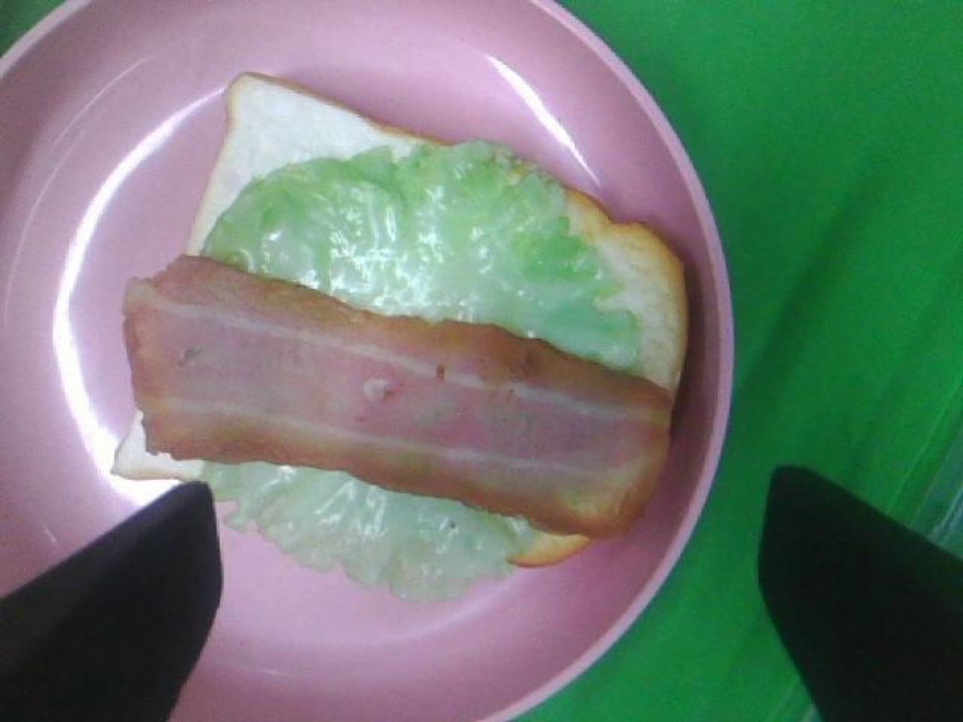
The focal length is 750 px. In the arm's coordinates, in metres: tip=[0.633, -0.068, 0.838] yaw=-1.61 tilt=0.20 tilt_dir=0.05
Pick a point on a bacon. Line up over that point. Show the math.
Bacon: at (256, 369)
Spot straight below the gripper: (481, 423)
Gap right in the picture ≈ -0.055 m
Gap up in the picture ≈ 0.012 m
Picture right, in the arm's axes = (cos(yaw), sin(yaw)) = (cos(-1.61), sin(-1.61)) = (-0.039, -0.999)
Picture up, in the arm's axes = (-sin(yaw), cos(yaw)) = (0.999, -0.039)
Move = gap right × picture right + gap up × picture up = -0.055 × (-0.039, -0.999) + 0.012 × (0.999, -0.039) = (0.014, 0.054) m
Goal = tip + move = (0.633, -0.068) + (0.014, 0.054) = (0.647, -0.014) m
Length of the move = √(0.014² + 0.054²) = 0.056 m
Lined up already (within 0.02 m)? 0.056 ≥ 0.02, so no
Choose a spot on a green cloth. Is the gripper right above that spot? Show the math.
Green cloth: at (814, 112)
Spot straight below the gripper: (481, 423)
Gap right in the picture ≈ 0.097 m
Gap up in the picture ≈ 0.080 m
Picture right, in the arm's axes = (cos(yaw), sin(yaw)) = (cos(-1.61), sin(-1.61)) = (-0.039, -0.999)
Picture up, in the arm's axes = (-sin(yaw), cos(yaw)) = (0.999, -0.039)
Move = gap right × picture right + gap up × picture up = 0.097 × (-0.039, -0.999) + 0.080 × (0.999, -0.039) = (0.076, -0.100) m
Goal = tip + move = (0.633, -0.068) + (0.076, -0.100) = (0.709, -0.168) m
Length of the move = √(0.076² + (-0.100)²) = 0.126 m
Lined up (within 0.02 m)? 0.126 ≥ 0.02, so no
